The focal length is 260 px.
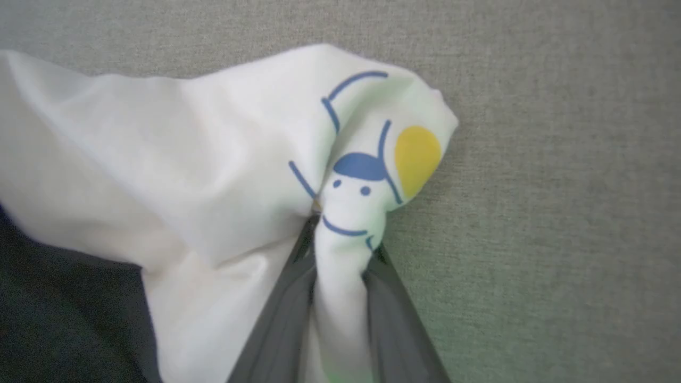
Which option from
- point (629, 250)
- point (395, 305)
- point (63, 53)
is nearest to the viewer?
point (395, 305)

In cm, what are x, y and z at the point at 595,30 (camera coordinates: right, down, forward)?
(11.1, -6.9, 10.6)

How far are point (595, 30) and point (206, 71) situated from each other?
0.183 m

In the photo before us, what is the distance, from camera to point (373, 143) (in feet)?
0.251

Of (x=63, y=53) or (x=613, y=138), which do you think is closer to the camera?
(x=613, y=138)

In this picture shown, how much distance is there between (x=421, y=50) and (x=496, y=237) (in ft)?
0.283

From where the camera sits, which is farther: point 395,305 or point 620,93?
point 620,93

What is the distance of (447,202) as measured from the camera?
0.106 m

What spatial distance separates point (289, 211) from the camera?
0.087 m

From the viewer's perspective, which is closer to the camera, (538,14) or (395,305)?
(395,305)

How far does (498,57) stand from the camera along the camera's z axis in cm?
11.0

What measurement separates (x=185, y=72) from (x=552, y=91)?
17.5cm

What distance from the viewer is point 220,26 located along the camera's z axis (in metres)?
0.140

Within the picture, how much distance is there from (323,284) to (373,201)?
0.027 metres

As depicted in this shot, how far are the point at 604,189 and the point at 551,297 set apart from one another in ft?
0.152

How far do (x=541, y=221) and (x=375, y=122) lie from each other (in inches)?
3.08

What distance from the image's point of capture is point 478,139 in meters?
0.107

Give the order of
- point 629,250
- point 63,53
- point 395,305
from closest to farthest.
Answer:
point 395,305 < point 629,250 < point 63,53

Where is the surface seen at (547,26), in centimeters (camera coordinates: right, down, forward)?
(9.1, -7.2, 10.9)

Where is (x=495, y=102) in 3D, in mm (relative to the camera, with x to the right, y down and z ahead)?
(65, -37, 108)

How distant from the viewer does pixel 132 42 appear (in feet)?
0.499

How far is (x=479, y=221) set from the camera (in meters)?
0.103

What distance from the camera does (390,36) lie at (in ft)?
0.394
